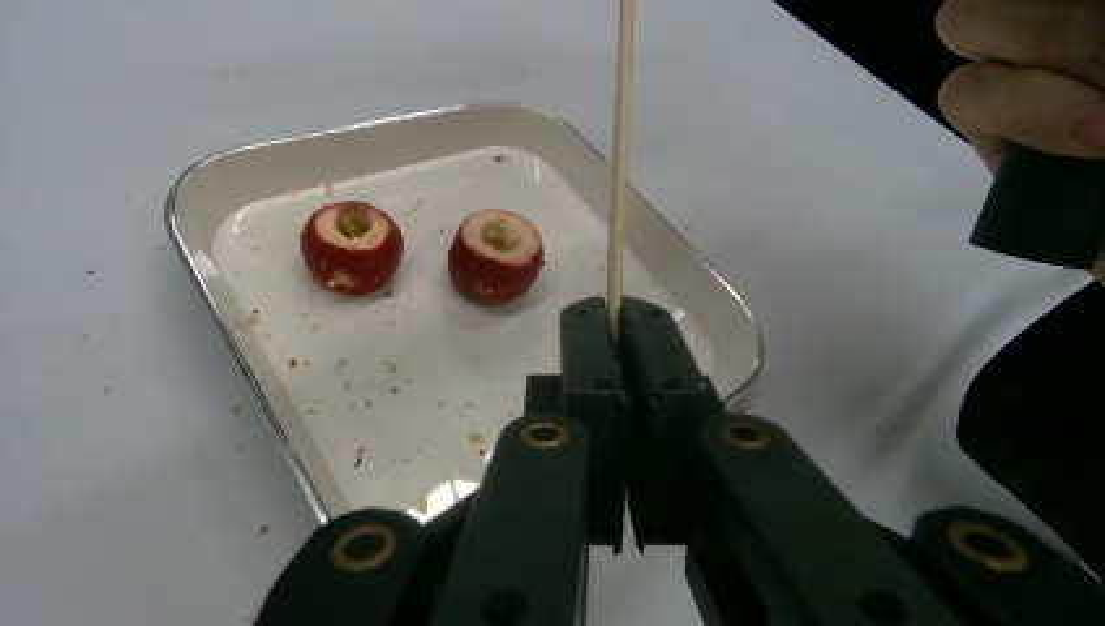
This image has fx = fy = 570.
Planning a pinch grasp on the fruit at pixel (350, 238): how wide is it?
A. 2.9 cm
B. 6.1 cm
A
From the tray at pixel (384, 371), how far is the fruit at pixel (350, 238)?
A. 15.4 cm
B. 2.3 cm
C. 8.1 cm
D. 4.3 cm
D
